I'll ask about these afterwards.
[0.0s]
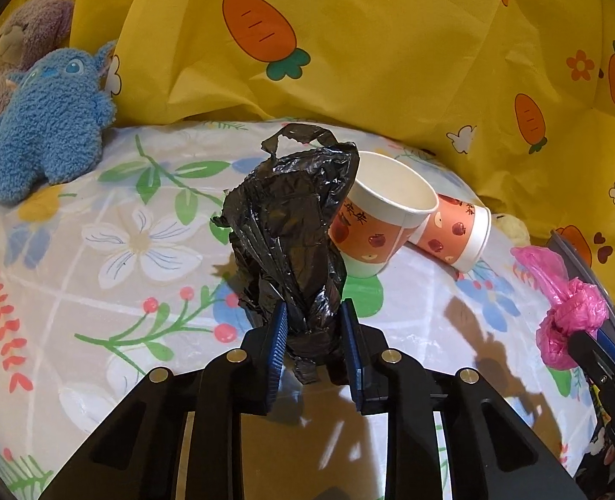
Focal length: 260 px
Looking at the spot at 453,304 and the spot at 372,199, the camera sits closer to the spot at 372,199.
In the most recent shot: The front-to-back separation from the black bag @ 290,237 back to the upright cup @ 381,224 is 4.7cm.
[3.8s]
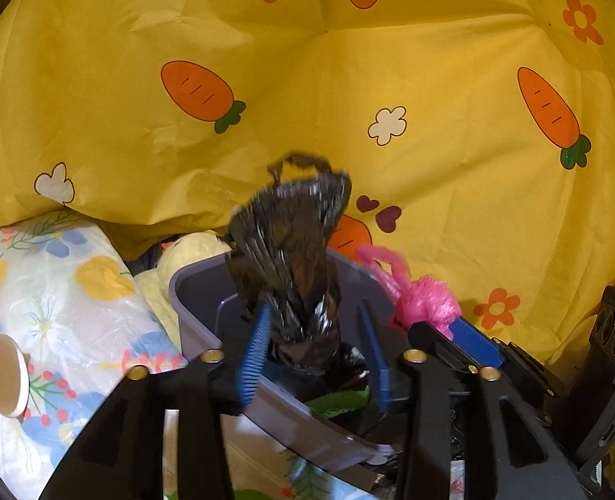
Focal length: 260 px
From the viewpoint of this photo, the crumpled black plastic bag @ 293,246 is 13.3cm away.
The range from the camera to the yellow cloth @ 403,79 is 31.4cm.
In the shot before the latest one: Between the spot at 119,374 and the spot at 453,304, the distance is 25.8cm.
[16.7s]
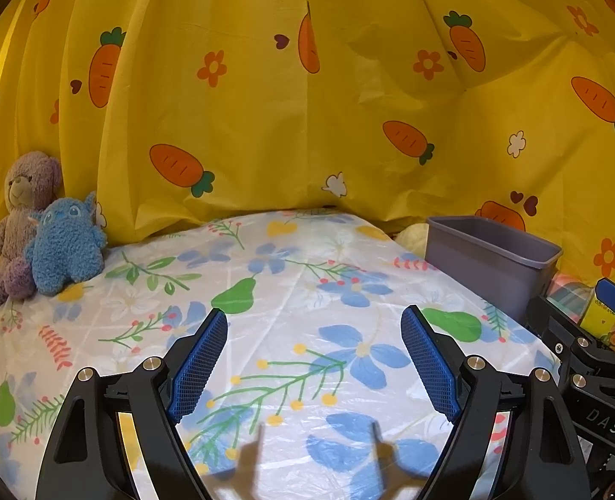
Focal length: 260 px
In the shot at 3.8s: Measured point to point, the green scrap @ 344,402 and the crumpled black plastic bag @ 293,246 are 15.2cm apart.
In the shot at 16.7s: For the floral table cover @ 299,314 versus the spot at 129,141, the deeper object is the spot at 129,141.
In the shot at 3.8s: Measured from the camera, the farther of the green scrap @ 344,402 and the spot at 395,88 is the spot at 395,88.
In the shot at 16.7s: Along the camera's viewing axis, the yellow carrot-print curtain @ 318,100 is 42.8cm out.
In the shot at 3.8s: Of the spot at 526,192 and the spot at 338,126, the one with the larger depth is the spot at 338,126.
